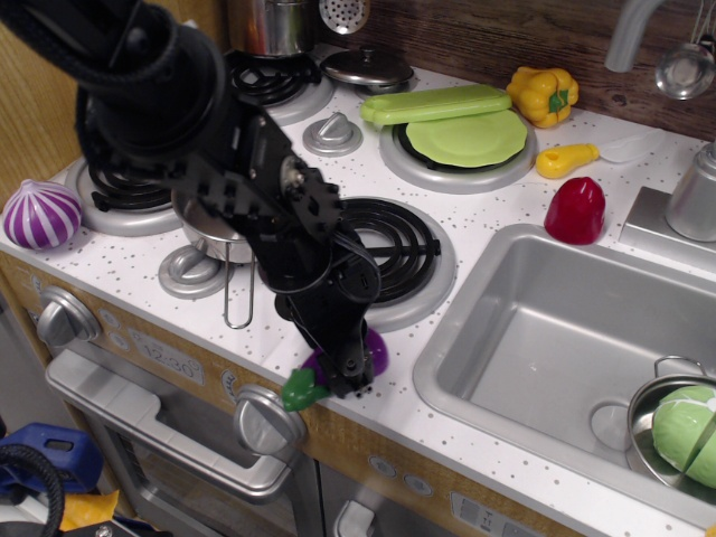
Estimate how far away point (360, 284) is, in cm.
36.9
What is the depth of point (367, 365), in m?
0.389
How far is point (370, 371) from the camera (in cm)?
39.8
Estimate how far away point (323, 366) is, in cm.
37.7
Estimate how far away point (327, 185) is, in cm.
32.3
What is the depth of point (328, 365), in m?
0.377
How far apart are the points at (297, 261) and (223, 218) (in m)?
0.040
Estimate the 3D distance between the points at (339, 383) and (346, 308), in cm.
4.5
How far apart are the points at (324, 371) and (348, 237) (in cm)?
7.8
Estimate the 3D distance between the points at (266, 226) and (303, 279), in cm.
3.6
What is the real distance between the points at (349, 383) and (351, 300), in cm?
4.5
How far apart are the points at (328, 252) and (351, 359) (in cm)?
5.9
